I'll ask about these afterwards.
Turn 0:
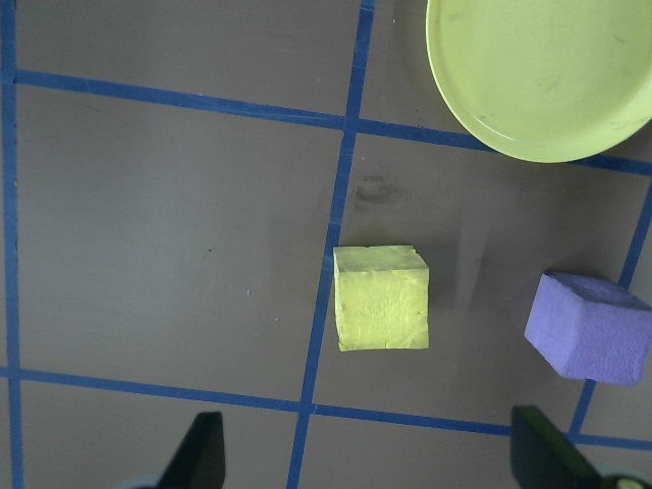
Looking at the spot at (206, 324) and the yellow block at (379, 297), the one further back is the spot at (206, 324).
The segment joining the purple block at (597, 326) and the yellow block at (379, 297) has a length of 150 mm.
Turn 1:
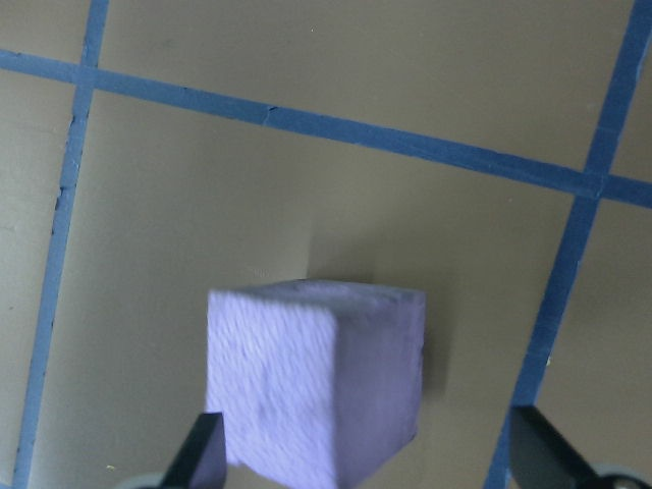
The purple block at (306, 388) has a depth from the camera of 153 mm.
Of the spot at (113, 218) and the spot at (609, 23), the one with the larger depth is the spot at (113, 218).
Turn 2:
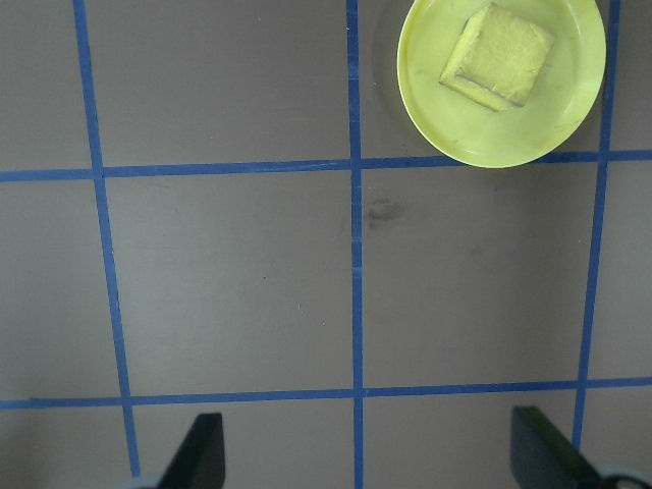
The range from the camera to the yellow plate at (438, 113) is 437 mm.
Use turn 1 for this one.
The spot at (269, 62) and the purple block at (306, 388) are 143 mm apart.
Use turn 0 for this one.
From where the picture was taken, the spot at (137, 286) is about 375 mm away.
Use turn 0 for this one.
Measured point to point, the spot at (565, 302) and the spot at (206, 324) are 276 mm apart.
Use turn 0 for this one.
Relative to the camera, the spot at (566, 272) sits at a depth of 379 mm.
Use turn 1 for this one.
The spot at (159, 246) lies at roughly 232 mm from the camera.
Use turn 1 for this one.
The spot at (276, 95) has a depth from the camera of 213 mm.
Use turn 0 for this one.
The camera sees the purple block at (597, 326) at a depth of 319 mm.
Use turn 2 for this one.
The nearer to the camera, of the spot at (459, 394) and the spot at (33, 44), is the spot at (33, 44).
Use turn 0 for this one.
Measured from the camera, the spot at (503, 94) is 336 mm away.
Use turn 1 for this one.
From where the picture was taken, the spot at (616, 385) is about 196 mm away.
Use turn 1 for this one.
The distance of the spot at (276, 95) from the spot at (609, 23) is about 139 mm.
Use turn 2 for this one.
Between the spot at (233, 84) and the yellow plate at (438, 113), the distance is 191 mm.
